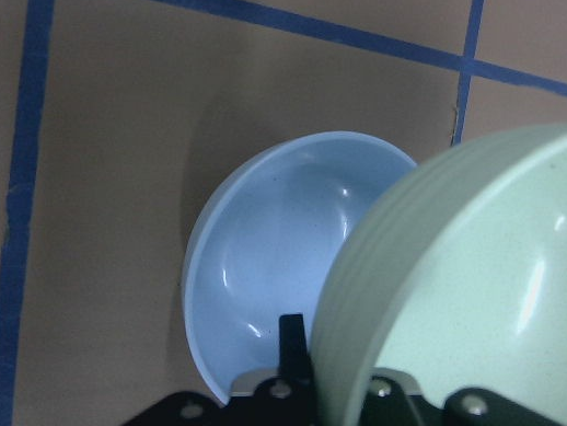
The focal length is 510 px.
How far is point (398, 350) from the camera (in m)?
0.155
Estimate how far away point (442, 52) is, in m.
0.306
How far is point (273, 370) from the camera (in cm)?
12.5
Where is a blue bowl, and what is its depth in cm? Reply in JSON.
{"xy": [273, 263], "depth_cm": 26.3}
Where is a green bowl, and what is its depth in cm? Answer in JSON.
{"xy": [492, 274], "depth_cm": 16.0}
